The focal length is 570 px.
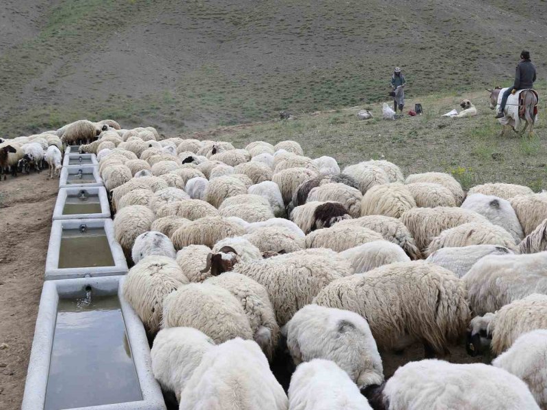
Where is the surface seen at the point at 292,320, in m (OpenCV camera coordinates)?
(0.16, 0.95, 4.65)

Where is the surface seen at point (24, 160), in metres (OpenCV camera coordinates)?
(-6.49, -1.17, 15.04)

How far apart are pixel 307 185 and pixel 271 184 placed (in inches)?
25.2

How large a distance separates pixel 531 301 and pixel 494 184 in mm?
4084

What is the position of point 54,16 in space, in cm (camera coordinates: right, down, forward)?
(-1550, -1333, 4065)

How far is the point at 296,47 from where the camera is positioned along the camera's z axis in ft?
120

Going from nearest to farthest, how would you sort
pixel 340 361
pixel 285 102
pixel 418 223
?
pixel 340 361 → pixel 418 223 → pixel 285 102

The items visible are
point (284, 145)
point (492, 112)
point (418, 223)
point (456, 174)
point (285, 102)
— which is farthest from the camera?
point (285, 102)

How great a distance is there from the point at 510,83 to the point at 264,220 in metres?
23.4

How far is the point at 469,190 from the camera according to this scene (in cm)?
833

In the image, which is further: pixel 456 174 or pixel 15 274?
pixel 456 174

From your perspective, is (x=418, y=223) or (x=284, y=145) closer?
(x=418, y=223)

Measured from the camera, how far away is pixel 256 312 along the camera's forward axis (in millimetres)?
4923

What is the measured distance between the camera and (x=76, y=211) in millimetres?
10152

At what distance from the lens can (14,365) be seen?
5.40 metres

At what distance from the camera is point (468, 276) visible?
15.9 ft

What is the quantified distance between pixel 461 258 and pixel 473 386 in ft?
7.48

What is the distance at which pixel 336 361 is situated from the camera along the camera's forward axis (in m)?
4.08

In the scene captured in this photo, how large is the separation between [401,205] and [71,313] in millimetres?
4107

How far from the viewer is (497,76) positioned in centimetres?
3078

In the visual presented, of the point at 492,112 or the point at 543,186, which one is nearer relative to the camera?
the point at 543,186

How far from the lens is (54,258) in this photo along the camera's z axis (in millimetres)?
7249

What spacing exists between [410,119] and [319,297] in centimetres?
1282
